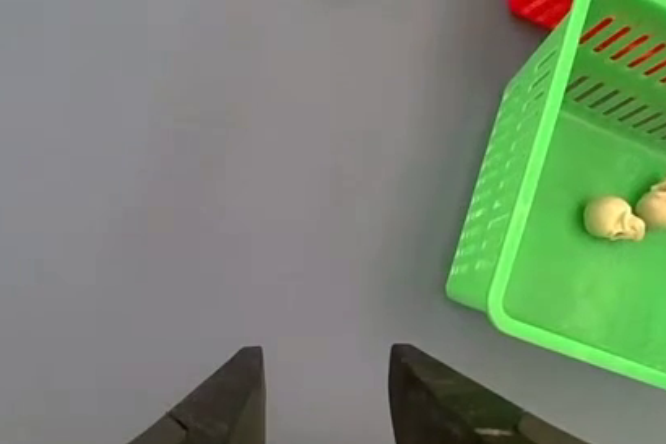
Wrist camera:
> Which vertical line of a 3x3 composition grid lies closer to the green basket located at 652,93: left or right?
right
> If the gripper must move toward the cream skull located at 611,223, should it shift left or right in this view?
right
